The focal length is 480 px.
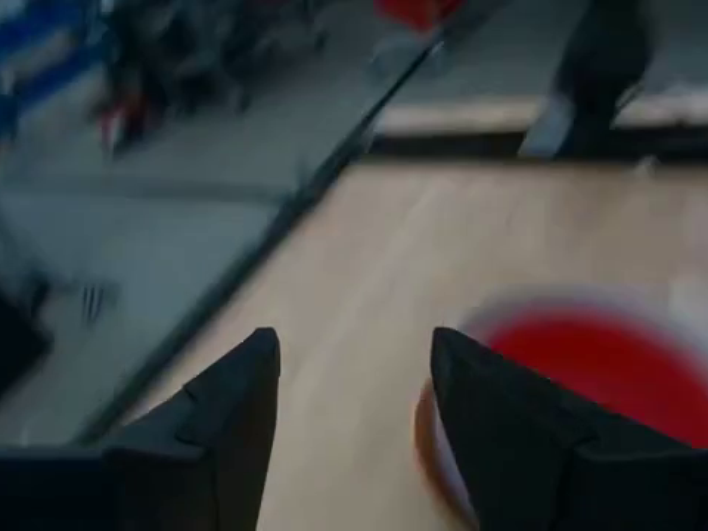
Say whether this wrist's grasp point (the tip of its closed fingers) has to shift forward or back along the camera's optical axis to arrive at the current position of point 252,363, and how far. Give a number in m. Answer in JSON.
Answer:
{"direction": "back", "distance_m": 0.026}

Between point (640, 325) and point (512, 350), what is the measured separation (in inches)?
2.84

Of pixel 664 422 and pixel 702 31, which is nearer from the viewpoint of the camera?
pixel 664 422

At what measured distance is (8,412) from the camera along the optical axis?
1716 millimetres

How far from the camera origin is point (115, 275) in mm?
2246

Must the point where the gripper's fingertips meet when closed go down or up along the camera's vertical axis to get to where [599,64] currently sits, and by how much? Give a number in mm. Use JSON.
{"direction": "up", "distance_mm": 241}

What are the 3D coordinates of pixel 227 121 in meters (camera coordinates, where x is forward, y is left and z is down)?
(3.357, 0.904, -1.027)

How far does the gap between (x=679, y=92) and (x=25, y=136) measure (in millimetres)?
4325

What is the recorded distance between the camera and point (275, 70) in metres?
3.94

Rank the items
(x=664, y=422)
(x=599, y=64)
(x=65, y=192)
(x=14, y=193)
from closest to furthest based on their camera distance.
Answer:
(x=664, y=422) → (x=599, y=64) → (x=65, y=192) → (x=14, y=193)

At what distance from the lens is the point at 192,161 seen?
3.01m

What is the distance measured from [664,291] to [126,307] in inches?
79.55

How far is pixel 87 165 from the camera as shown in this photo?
355.5cm

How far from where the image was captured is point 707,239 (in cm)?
50.0

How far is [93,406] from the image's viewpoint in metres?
1.61

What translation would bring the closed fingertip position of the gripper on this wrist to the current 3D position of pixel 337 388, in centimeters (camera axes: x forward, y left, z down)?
(37.6, 2.0, 10.6)

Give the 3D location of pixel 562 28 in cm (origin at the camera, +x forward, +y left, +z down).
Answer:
(272.5, -114.8, -130.8)

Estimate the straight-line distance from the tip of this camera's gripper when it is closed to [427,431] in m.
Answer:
0.22

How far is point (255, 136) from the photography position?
3007 millimetres

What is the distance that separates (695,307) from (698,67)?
221.2cm

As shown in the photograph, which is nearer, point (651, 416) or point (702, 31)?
point (651, 416)

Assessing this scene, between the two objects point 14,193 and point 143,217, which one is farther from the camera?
point 14,193

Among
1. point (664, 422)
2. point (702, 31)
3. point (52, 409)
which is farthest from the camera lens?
point (702, 31)

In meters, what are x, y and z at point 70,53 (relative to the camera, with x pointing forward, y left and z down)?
(3.657, 2.281, -1.703)

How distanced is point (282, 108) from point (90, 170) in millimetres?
1559

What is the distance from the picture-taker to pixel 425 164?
0.77 metres

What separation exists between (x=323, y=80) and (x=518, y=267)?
3153 mm
